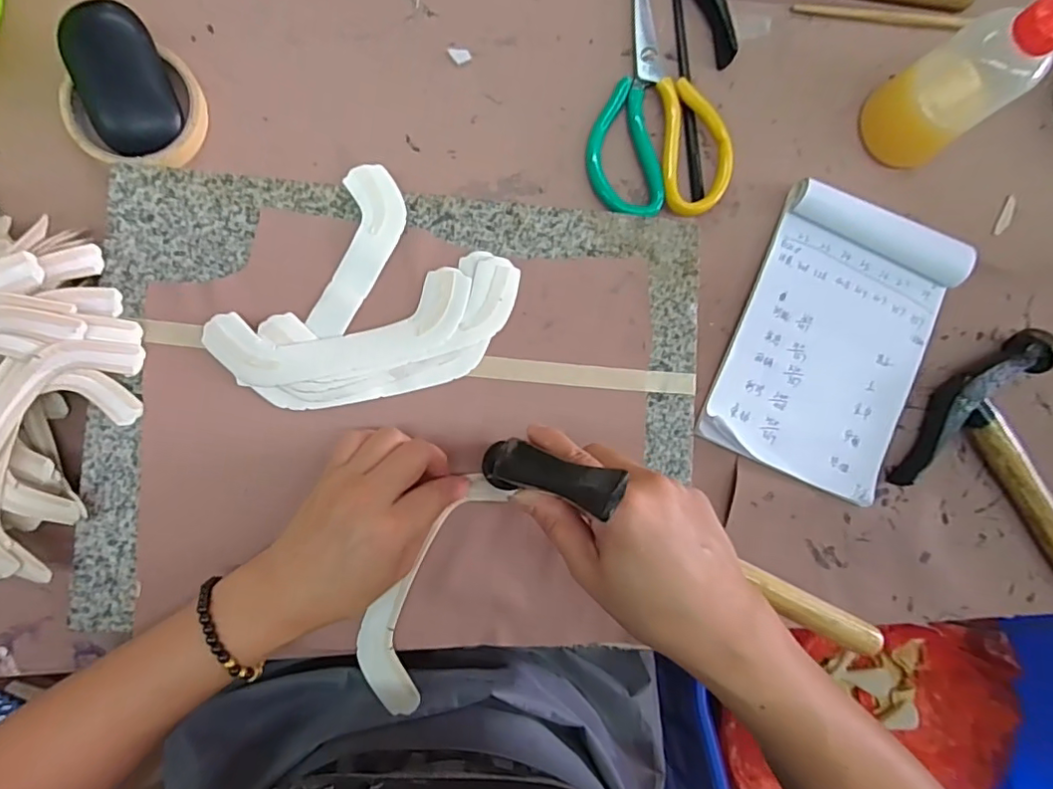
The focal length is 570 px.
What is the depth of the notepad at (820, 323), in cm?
41.5
